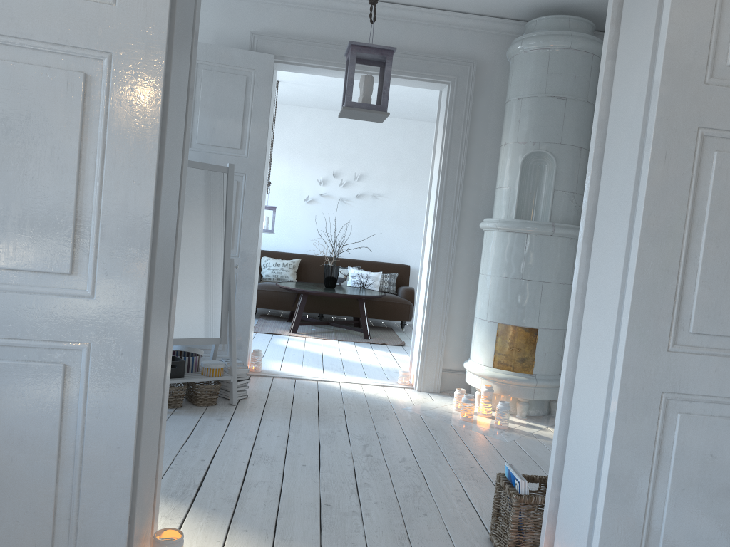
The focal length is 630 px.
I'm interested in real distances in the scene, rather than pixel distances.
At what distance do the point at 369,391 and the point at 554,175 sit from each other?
2.00 m

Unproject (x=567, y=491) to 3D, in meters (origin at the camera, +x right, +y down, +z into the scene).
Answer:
(0.64, 0.65, 2.00)

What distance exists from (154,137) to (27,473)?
90 centimetres

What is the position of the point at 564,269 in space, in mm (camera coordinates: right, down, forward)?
(1348, -105, 4260)

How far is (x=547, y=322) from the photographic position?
14.0 feet

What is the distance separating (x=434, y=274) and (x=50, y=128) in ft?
11.4

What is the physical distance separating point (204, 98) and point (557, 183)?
8.22 feet

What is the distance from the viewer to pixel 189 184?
3.82m

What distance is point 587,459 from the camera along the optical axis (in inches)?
74.1

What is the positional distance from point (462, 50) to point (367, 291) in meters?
3.44

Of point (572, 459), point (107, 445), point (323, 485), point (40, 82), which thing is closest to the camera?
point (40, 82)

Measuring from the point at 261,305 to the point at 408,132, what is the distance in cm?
314

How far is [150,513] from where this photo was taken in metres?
1.92

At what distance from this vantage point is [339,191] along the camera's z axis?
8.65 meters

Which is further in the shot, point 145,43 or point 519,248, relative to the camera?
point 519,248

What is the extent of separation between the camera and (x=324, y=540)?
2.30m

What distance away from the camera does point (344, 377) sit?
496 centimetres

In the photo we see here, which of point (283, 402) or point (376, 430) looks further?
point (283, 402)

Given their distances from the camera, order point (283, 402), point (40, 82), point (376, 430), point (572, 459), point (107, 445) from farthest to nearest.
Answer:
point (283, 402), point (376, 430), point (572, 459), point (107, 445), point (40, 82)

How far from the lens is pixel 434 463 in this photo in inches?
128

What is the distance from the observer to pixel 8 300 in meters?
1.54

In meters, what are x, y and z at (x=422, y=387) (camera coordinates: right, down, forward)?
(0.44, 0.78, 4.81)

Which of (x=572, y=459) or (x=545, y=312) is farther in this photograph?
(x=545, y=312)
